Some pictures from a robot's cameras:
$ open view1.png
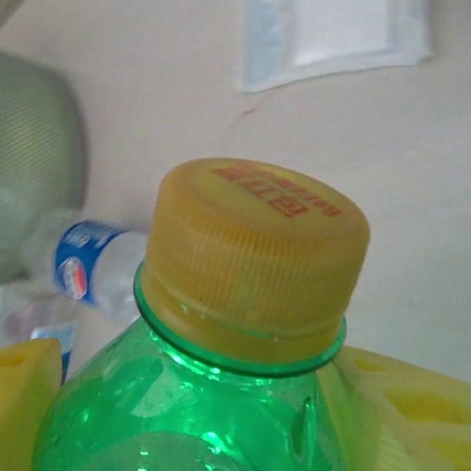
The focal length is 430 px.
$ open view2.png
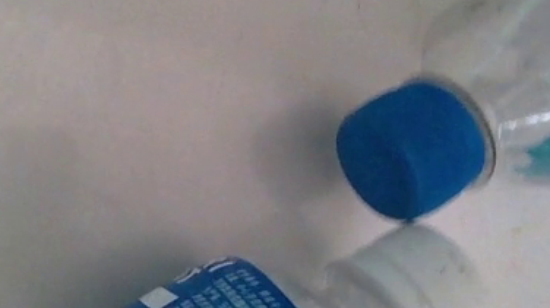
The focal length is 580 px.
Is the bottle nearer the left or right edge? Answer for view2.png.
right
